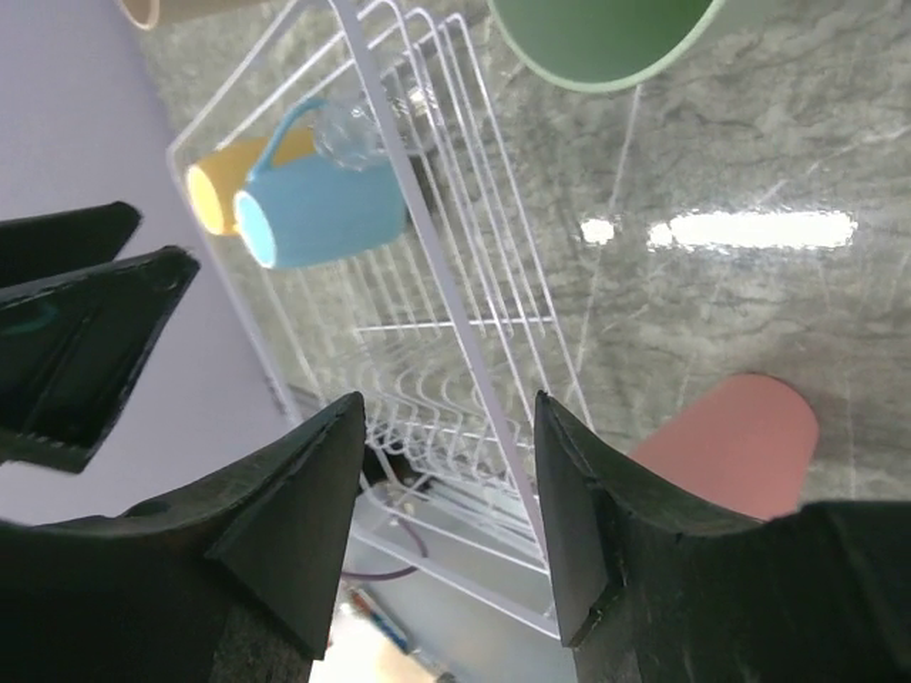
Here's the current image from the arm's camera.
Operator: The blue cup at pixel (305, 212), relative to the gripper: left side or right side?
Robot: Left
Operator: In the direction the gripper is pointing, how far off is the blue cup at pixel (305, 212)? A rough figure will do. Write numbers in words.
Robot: Two hundred thirty millimetres
